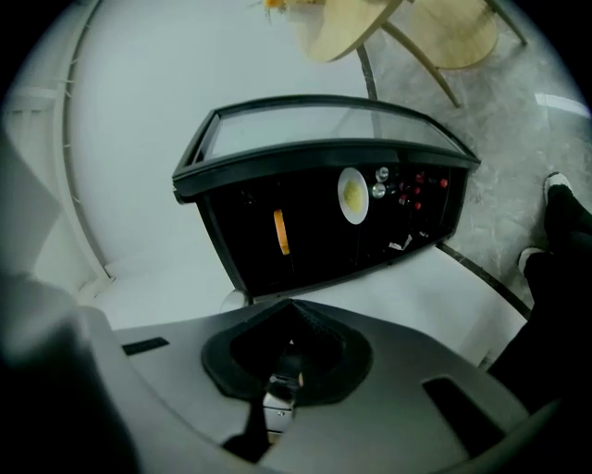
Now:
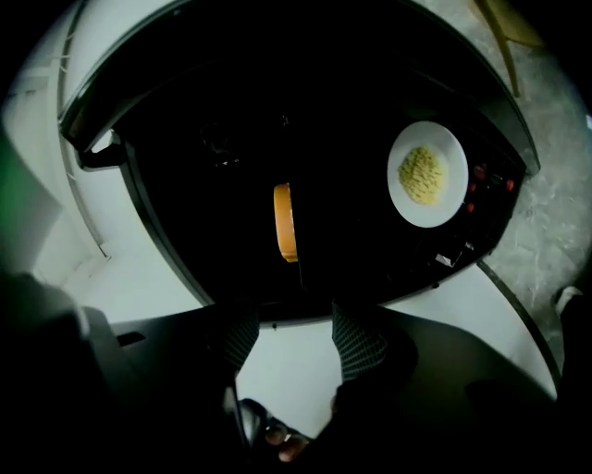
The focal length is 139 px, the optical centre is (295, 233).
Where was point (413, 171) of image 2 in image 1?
[348, 194]
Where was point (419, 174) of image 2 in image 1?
[350, 196]
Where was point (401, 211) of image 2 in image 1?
[347, 217]
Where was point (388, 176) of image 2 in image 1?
[339, 197]
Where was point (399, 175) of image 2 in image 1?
[344, 196]
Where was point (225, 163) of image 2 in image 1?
[250, 202]
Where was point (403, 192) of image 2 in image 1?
[347, 206]
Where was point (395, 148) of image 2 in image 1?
[339, 181]
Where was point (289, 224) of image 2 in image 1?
[283, 231]
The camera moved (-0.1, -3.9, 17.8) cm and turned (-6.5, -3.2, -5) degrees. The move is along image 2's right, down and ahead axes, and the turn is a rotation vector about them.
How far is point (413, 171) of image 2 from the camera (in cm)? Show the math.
In image 1: (348, 194)
Lens distortion: too large to triangulate
Depth ≈ 16.2 cm
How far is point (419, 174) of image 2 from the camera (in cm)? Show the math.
In image 1: (350, 196)
Lens distortion: too large to triangulate
Depth ≈ 15.4 cm
